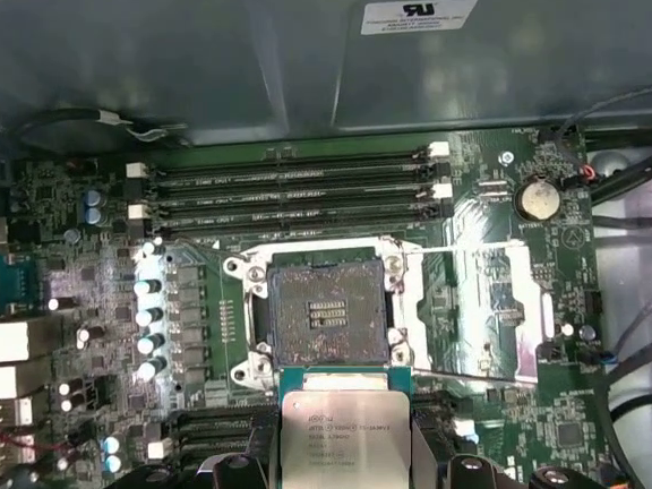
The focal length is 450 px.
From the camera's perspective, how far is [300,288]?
22.8 cm

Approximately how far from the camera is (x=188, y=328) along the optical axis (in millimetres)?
225

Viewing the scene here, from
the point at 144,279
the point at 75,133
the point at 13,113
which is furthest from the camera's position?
the point at 144,279

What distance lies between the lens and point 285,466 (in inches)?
5.90

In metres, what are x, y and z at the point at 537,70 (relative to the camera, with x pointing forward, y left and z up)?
(0.172, -0.080, 0.066)

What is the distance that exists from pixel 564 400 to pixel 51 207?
11.25 inches

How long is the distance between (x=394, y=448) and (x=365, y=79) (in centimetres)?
13.1

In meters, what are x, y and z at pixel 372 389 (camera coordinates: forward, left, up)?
(0.152, -0.016, -0.049)

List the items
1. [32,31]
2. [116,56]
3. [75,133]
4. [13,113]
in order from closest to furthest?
[32,31] → [116,56] → [13,113] → [75,133]

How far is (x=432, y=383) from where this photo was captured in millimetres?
232

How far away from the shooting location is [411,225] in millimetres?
234

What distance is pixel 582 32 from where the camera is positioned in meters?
0.14

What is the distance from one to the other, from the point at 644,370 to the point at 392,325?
149 millimetres

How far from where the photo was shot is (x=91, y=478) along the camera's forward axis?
22.4 centimetres

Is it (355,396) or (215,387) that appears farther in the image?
(215,387)

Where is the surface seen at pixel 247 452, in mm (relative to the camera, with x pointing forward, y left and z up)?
(119, 21, -56)

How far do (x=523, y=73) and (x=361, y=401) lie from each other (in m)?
0.14

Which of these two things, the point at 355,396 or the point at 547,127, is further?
the point at 547,127

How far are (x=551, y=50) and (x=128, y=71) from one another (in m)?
0.14

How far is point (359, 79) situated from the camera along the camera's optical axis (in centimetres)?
16.9

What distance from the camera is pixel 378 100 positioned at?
0.627 ft

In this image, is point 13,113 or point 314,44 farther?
point 13,113

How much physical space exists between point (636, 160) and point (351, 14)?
8.57 inches
